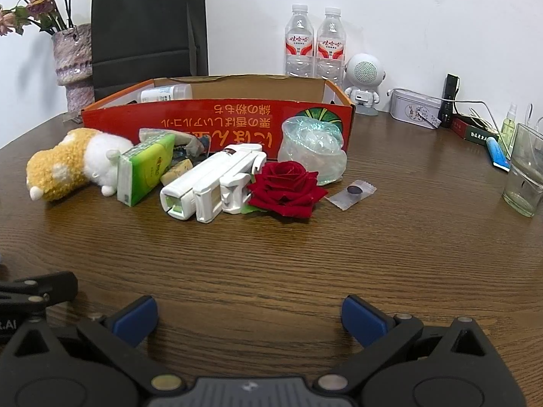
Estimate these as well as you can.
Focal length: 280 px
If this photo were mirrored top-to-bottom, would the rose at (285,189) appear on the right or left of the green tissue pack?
right
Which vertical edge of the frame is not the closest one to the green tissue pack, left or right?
right
